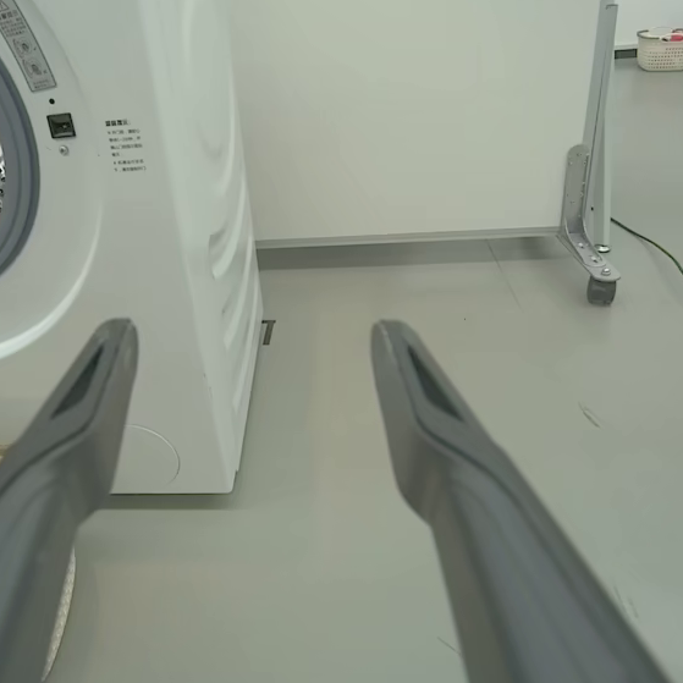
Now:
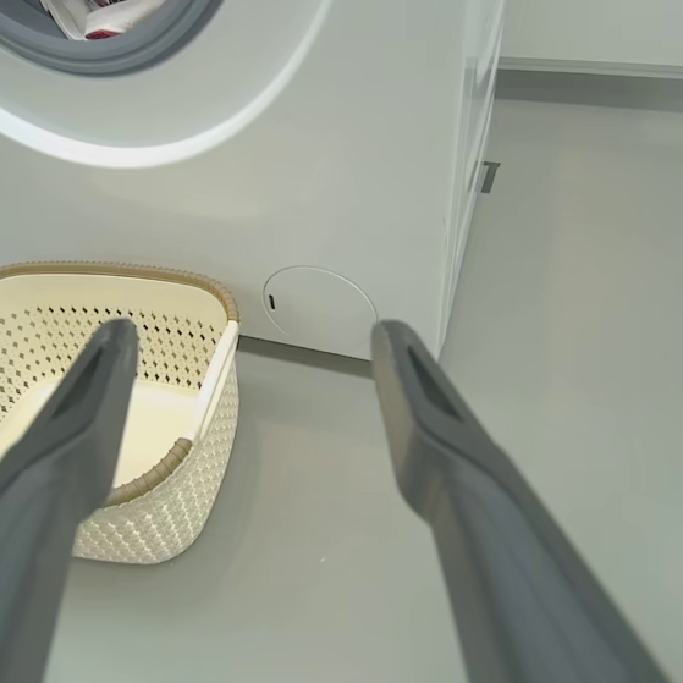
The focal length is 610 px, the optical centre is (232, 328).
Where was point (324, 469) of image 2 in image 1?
[158, 593]
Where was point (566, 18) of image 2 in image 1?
[302, 210]
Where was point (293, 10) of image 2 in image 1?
[76, 249]
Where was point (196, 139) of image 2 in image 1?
[15, 340]
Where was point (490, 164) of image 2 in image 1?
[267, 322]
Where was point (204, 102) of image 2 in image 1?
[19, 312]
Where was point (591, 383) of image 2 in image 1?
[355, 479]
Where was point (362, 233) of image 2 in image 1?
[155, 394]
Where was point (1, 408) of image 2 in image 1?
out of view
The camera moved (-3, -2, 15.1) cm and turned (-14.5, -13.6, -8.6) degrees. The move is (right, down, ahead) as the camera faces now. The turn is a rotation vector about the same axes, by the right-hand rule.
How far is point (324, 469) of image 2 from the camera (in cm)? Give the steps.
In image 1: (158, 593)
Lens distortion: small
With the camera's turn undone = (158, 593) rotated by (14.5, 13.6, 8.6) degrees = (279, 421)
Disparity in y = 421 − 469 = -48 px
Pixels from centre = 421 − 328 = 93 px
Depth = (focal length × move down − pixels from centre × move ahead) / disparity = (610 × (-2) − 93 × 15.1) / (-48) = (-1220 − 1404.3) / (-48) = -2624.3 / (-48) = 54.7 cm
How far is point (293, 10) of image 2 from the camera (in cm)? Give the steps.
In image 1: (76, 249)
Lens distortion: small
With the camera's turn undone = (76, 249) rotated by (14.5, 13.6, 8.6) degrees = (245, 75)
Disparity in y = 75 − 10 = 65 px
Pixels from centre = 75 − 328 = -253 px
Depth = (focal length × move down − pixels from centre × move ahead) / disparity = (610 × (-2) − (-253) × 15.1) / 65 = (-1220 − (-3820.3)) / 65 = 2600.3 / 65 = 40.0 cm
